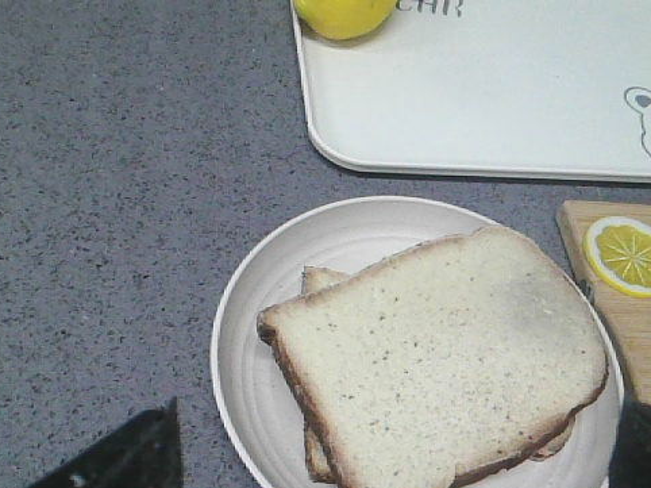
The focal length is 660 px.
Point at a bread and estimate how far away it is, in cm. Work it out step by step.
Pixel: (445, 361)
Endpoints: (390, 256), (499, 469)
Size in the image = sqrt((499 - 390)^2 + (469 - 256)^2) = 239 px
Actual size ≈ 10.5 cm
Depth = focal length * actual size / size in the image = 660 * 10.5 / 239 = 29.0 cm
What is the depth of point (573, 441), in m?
0.32
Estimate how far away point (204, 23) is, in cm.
45.8
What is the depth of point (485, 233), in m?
0.32
